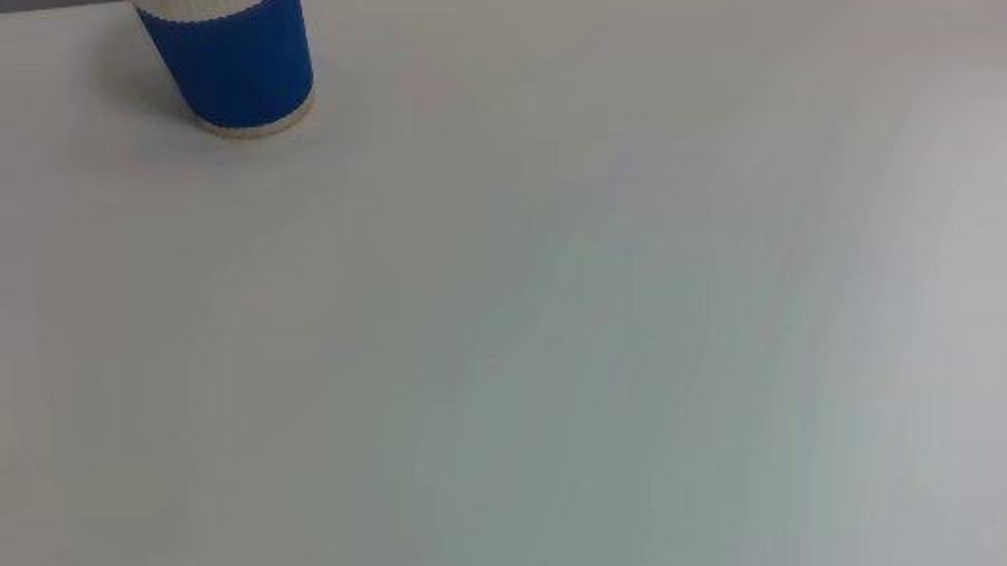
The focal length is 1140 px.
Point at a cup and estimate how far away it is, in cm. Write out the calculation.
Pixel: (223, 56)
Opposite edges: (164, 63), (310, 63)
Apparent span = 310 - 164 = 146 px
Physical span ≈ 6.0 cm
Distance from the camera = focal length · physical span / apparent span = 1140 · 6.0 / 146 = 46.8 cm
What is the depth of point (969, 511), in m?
0.374
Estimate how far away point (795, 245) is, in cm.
45.6
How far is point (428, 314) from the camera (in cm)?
44.1
